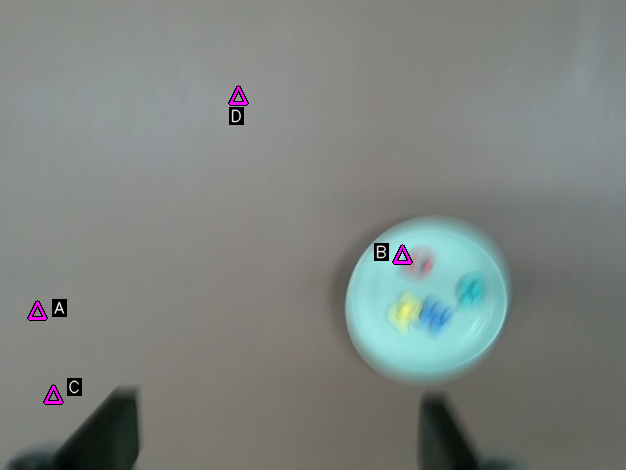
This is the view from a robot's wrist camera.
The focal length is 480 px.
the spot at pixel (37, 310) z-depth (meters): 0.61
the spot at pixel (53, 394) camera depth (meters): 0.63
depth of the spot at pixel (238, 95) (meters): 0.57
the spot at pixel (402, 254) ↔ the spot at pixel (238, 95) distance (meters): 0.28
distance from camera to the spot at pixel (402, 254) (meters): 0.60
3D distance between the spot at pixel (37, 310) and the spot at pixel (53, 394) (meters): 0.12
